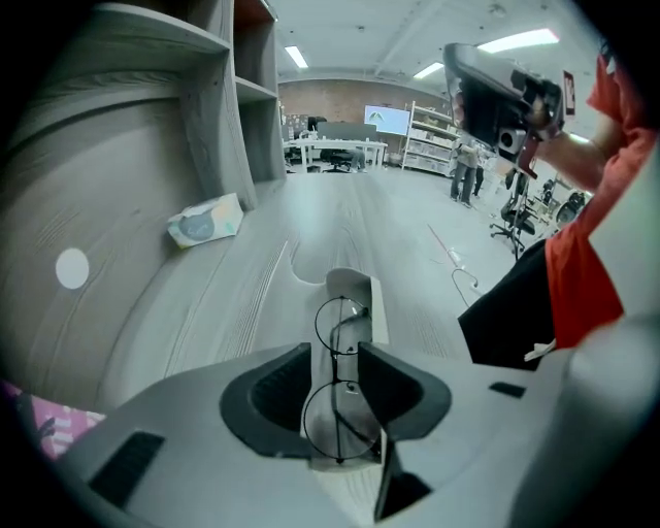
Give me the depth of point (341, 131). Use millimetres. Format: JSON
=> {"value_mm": 1638}
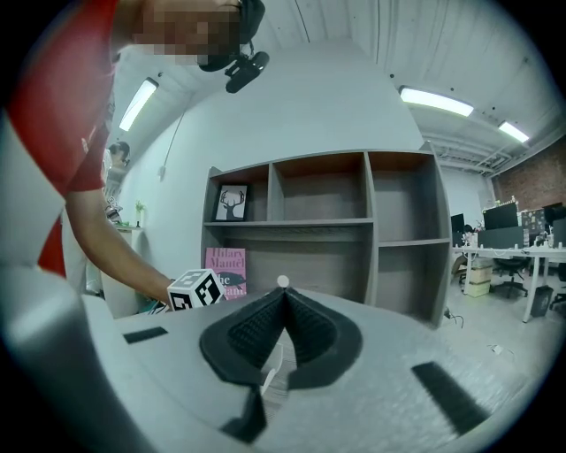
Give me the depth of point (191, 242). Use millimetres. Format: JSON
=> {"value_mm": 756}
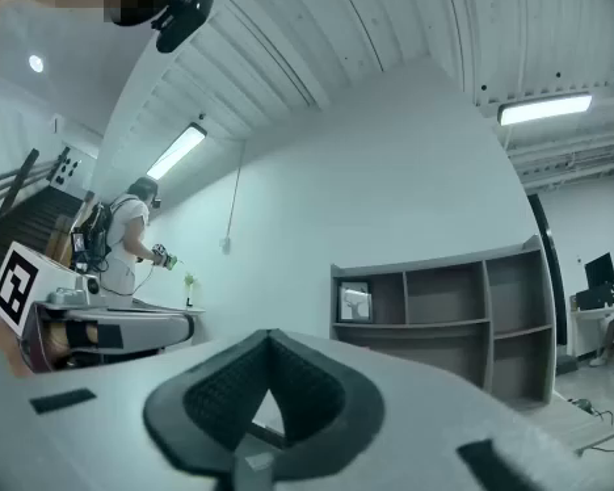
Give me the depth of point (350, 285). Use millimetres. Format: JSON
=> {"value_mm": 955}
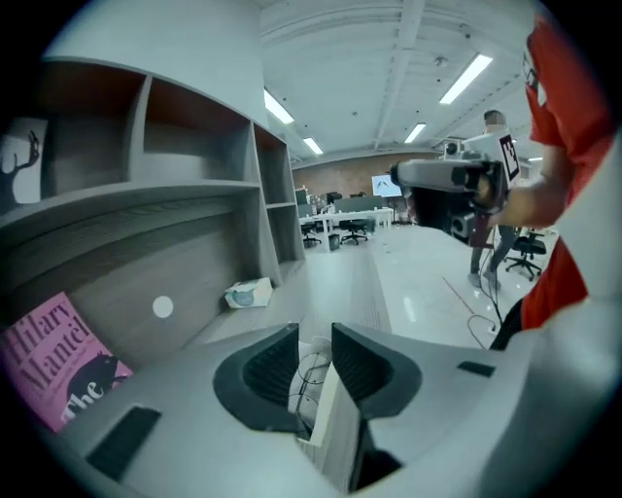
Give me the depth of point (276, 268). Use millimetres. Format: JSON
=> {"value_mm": 476}
